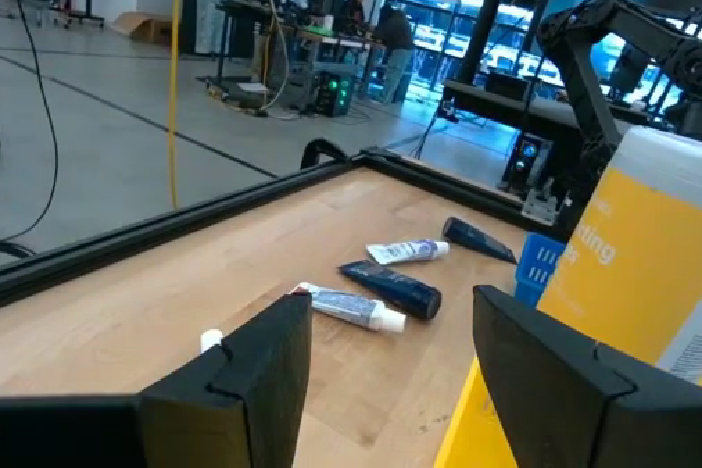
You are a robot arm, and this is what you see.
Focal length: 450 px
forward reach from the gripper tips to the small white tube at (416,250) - 37.0cm
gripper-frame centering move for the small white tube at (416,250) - 6.7cm right and 14.7cm down
